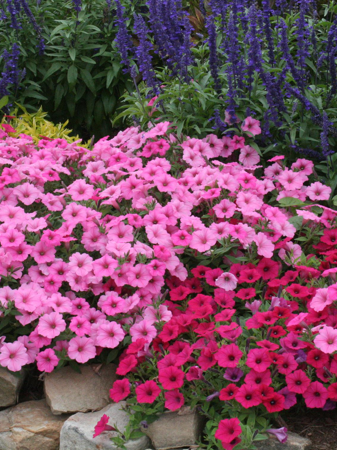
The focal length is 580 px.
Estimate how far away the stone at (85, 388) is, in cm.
248.8
